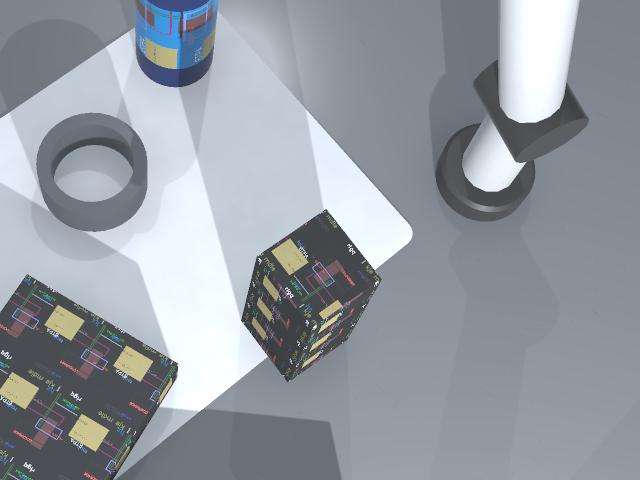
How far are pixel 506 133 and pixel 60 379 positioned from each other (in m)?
0.432

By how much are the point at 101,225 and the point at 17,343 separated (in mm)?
145

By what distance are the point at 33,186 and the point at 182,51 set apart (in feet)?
0.622

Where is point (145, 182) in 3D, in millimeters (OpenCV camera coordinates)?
(-161, -53, 1172)

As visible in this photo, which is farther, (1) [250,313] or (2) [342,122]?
(2) [342,122]

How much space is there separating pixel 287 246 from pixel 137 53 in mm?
332

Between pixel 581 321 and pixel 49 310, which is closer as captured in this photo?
pixel 49 310

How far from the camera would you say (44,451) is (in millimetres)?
1058

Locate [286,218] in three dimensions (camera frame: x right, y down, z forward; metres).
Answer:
(-0.032, -0.021, 1.212)

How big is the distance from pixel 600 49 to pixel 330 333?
46.8 centimetres

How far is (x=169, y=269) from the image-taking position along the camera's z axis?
1.182 meters

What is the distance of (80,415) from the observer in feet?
3.516

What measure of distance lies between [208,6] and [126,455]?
40.0cm

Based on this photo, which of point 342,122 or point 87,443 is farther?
point 342,122

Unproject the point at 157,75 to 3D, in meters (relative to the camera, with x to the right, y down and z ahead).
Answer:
(-0.157, -0.159, 1.225)

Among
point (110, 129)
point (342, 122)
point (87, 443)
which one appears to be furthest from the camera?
point (342, 122)

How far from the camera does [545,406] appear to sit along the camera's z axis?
3.889 ft

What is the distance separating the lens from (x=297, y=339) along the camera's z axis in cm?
103.8

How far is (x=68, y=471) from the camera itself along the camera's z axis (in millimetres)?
1055

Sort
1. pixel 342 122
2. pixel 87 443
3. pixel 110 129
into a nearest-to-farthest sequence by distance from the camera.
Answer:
pixel 87 443 → pixel 110 129 → pixel 342 122

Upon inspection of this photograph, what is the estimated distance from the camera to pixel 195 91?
1.244 meters

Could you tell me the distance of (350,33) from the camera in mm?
1288

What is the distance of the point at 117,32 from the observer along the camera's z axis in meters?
1.256
